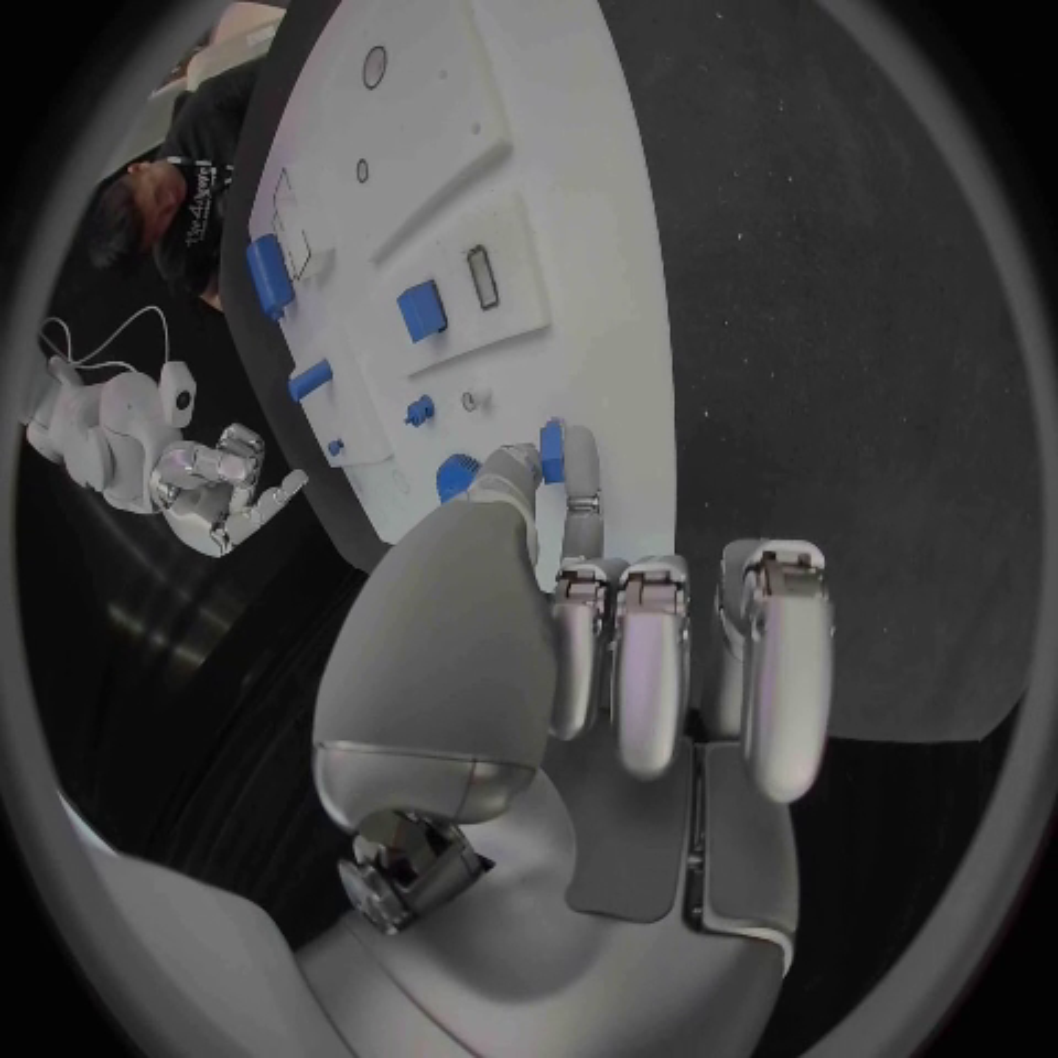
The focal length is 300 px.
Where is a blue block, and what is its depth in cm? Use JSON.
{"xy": [419, 307], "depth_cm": 12.9}
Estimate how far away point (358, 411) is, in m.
0.227
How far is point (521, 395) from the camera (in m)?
0.160
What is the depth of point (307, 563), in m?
1.049
